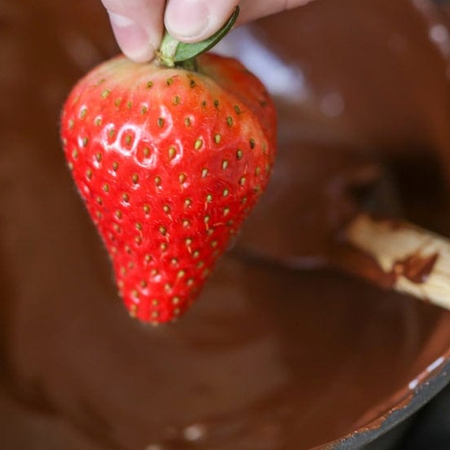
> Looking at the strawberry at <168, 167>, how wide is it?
Roughly 1.3 inches
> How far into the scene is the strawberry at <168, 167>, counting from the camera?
Roughly 9.3 inches
